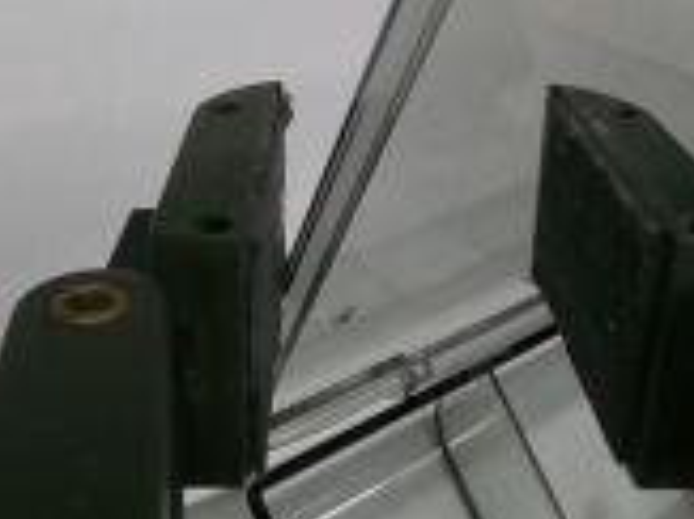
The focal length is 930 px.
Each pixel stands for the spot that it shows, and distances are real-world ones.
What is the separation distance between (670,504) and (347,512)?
0.085 m

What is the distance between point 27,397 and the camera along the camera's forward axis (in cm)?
6.3

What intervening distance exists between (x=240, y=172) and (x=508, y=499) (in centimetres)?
13.2

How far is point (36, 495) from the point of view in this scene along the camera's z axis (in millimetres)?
55

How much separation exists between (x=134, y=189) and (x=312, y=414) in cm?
7.6

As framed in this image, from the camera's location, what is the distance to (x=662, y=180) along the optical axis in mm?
83

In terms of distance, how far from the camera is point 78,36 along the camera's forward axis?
187mm

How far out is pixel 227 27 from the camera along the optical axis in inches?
8.09

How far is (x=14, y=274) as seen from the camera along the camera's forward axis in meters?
0.166

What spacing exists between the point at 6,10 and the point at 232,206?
0.124 meters

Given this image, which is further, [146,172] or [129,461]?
[146,172]

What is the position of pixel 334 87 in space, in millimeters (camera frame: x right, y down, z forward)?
(-3, -41, 214)

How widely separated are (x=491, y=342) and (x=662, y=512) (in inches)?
3.61

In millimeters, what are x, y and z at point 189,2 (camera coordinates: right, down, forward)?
(-35, -58, 203)

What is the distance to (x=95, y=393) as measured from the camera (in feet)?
0.207

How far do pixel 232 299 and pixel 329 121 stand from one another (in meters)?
0.136

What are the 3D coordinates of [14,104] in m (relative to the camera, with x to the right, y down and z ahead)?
(-0.064, -0.030, 0.176)

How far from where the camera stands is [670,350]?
0.260ft

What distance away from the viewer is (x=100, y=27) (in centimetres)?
19.0
